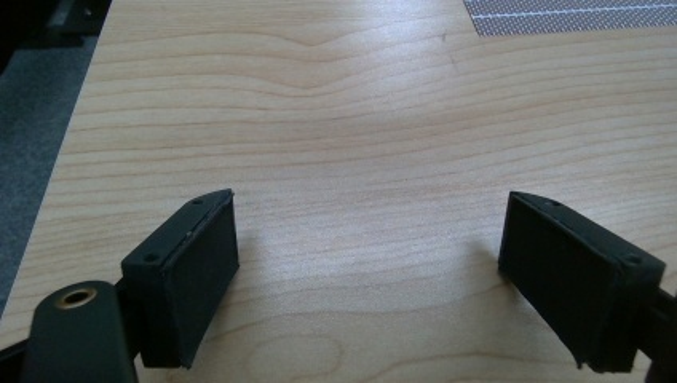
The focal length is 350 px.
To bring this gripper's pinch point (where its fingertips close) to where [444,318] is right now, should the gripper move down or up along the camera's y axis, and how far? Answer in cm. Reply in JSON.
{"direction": "down", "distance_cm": 2.7}

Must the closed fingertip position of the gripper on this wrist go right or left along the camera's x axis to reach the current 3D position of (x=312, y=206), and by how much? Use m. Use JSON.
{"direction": "left", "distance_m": 0.018}

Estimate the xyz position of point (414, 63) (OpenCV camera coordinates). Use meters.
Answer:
(0.031, -0.053, 0.142)

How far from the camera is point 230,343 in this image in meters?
0.09

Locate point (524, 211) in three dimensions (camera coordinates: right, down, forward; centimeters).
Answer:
(4.3, 0.5, 8.0)

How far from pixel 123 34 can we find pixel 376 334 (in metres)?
0.16

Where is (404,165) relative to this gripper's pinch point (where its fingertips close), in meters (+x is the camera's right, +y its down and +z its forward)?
(0.013, -0.017, 0.005)

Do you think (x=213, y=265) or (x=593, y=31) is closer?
(x=213, y=265)

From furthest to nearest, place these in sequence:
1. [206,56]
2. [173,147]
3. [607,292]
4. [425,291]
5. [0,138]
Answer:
[0,138], [206,56], [173,147], [425,291], [607,292]

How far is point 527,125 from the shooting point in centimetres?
12.7

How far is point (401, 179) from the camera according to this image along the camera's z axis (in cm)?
11.6

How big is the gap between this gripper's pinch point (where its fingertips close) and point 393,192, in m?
0.01

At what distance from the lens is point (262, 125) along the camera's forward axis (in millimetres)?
126

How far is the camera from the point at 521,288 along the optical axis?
9.0 cm

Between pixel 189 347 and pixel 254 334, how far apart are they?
0.03m

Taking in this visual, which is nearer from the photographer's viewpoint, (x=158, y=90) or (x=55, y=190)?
(x=55, y=190)

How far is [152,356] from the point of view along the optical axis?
2.59 inches

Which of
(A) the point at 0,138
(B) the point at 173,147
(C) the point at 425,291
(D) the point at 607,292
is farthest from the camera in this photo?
(A) the point at 0,138

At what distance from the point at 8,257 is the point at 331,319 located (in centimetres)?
102.5

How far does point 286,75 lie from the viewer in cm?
13.8

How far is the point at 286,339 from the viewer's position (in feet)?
0.30

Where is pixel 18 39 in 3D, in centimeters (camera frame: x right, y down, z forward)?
(-102.3, -48.8, 110.2)

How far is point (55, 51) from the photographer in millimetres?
1113

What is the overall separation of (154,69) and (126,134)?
0.03m

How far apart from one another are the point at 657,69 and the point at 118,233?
21.0 centimetres

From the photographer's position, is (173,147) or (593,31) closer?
(173,147)

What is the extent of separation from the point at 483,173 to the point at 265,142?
0.248 feet
